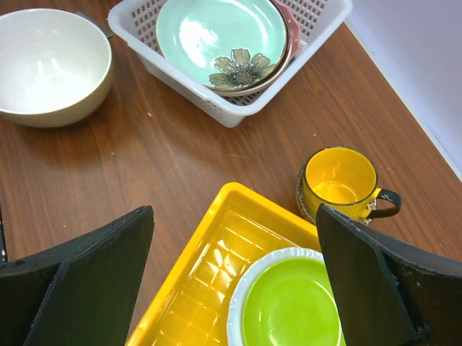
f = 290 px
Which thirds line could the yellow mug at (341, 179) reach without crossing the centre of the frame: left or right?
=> Right.
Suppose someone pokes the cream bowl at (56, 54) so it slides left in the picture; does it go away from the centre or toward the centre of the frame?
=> Away from the centre.
